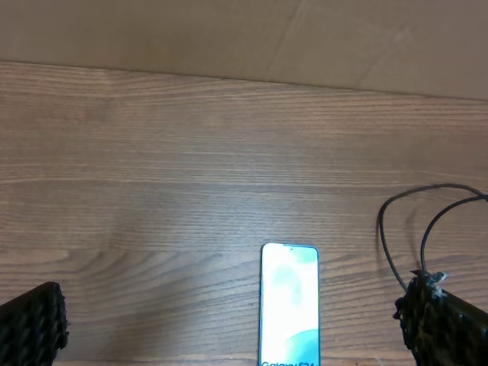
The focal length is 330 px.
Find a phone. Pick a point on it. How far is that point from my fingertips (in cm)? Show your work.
Where the fingertips would meet: at (221, 300), depth ≈ 9.5 cm
Phone: at (290, 323), depth ≈ 40.6 cm
Ahead = object depth - fingertip depth = 40.6 - 9.5 = 31.1 cm
Right of the fingertips ≈ 8.2 cm
Down from the fingertips ≈ 13.9 cm
Total distance = √(ahead² + right² + down²) = √(31.1² + 8.2² + 13.9²) = 35.0 cm
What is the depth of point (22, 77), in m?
0.449
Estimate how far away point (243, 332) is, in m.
0.403
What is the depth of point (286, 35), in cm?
41.3
